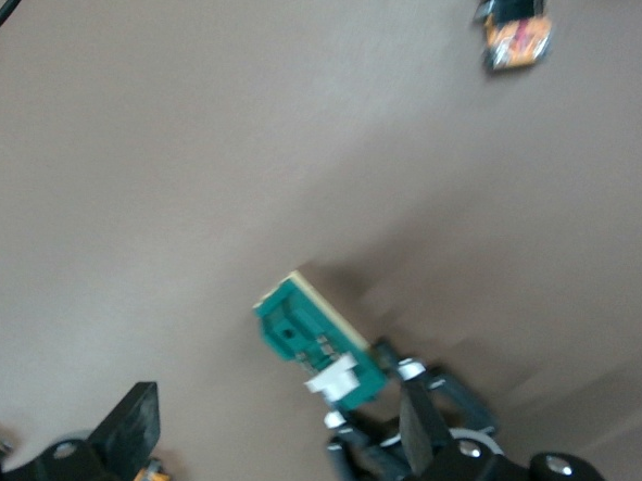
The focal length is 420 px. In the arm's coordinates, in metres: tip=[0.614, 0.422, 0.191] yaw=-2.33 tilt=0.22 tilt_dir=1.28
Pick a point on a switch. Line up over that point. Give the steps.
Switch: pixel (311, 343)
Spot straight below the gripper: (333, 258)
Offset right in the image ≈ -0.014 m
Offset up in the image ≈ -0.061 m
Image right, in the arm's axes = (cos(yaw), sin(yaw)) = (cos(-2.33), sin(-2.33)) = (-0.688, -0.725)
Image up, in the arm's axes = (-sin(yaw), cos(yaw)) = (0.725, -0.688)
Move = offset right × image right + offset up × image up = -0.014 × (-0.688, -0.725) + (-0.061) × (0.725, -0.688) = (-0.035, 0.052) m
New position = tip + move = (0.614, 0.422) + (-0.035, 0.052) = (0.579, 0.474) m
Distance to move = √((-0.035)² + 0.052²) = 0.063 m
Lined up before moving (within 0.02 m)? 0.063 ≥ 0.02, so no
